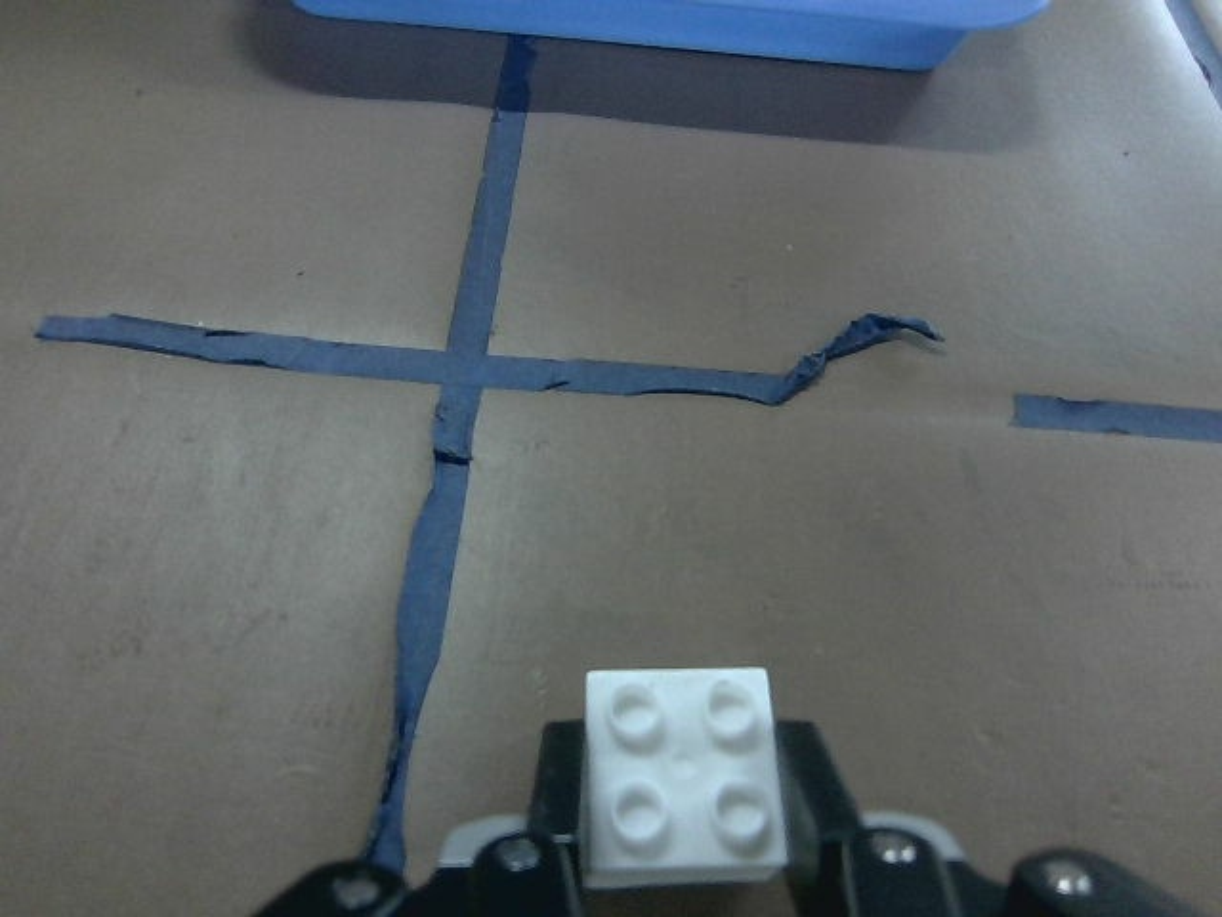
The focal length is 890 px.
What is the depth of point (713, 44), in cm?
28.0
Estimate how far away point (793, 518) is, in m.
0.199
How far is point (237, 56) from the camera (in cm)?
27.6
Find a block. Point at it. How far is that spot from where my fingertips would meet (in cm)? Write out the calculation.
Where the fingertips would meet: at (680, 778), depth ≈ 16.0 cm
Block: at (680, 788), depth ≈ 13.1 cm
Ahead = object depth − fingertip depth = 13.1 − 16.0 = -2.9 cm
Right of the fingertips ≈ -0.2 cm
Down from the fingertips ≈ -0.9 cm
Distance = √(ahead² + right² + down²) = √((-2.9)² + (-0.2)² + (-0.9)²) = 3.0 cm
